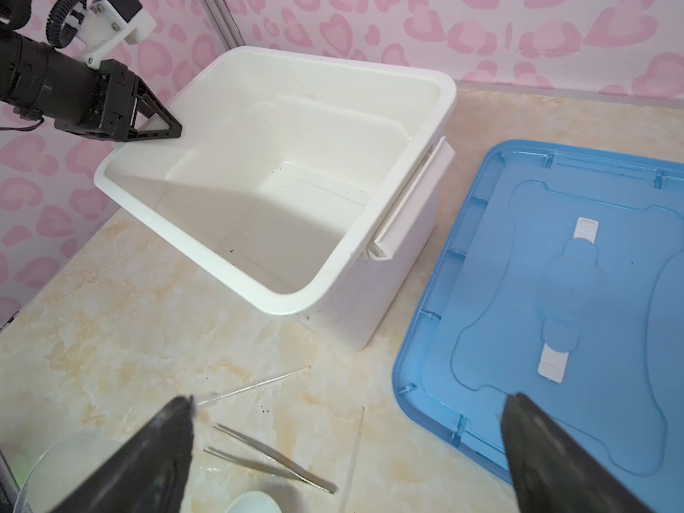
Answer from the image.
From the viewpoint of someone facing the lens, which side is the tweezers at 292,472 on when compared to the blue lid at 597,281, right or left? Right.
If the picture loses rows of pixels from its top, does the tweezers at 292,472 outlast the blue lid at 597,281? Yes.
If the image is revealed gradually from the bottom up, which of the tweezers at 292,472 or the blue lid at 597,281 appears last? The blue lid.
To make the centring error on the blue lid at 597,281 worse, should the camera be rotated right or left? Left.
